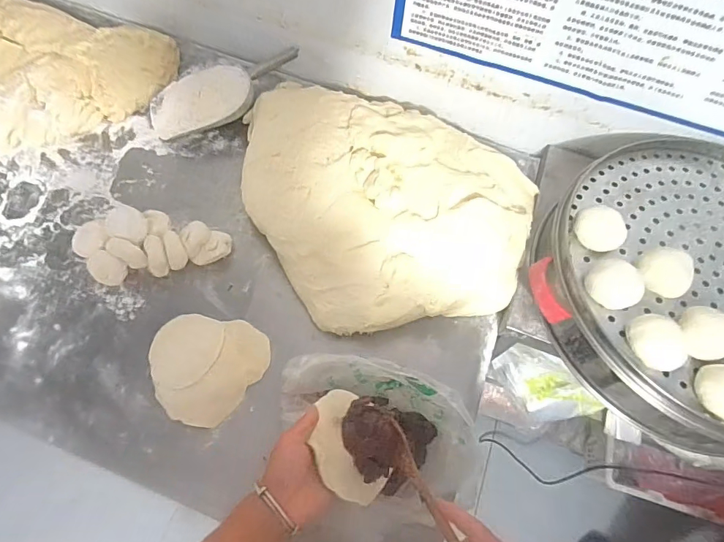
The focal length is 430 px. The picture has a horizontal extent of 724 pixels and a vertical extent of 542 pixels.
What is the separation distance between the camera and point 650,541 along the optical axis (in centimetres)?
146.5

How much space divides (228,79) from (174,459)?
67.2 cm

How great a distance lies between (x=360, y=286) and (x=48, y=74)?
710 mm

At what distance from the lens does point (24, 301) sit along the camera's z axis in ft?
2.176

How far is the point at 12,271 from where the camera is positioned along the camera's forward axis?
689mm

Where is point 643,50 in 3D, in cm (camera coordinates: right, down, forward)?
(42.5, -33.4, 64.8)

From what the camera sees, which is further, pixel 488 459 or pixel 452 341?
pixel 488 459

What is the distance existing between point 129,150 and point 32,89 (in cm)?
19.4

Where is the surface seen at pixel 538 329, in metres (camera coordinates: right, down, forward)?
(0.275, 0.092, 0.668)

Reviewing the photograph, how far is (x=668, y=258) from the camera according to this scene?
0.620 m

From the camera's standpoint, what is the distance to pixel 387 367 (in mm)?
587

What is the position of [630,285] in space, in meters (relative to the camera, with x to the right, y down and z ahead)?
(0.371, 0.020, 0.593)

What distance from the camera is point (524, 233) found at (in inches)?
27.20

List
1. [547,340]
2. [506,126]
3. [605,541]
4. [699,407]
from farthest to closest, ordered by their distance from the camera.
[605,541] → [506,126] → [547,340] → [699,407]

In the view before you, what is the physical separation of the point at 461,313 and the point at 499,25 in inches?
18.46

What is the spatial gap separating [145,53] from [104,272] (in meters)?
0.453

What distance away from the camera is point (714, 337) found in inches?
22.21

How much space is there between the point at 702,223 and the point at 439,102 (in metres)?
0.500

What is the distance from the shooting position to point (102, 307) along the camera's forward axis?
26.71 inches

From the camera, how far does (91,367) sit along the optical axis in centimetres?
63.4

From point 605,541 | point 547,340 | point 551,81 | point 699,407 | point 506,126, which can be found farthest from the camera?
point 605,541

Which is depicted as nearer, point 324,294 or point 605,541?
point 324,294

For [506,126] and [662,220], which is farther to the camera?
[506,126]
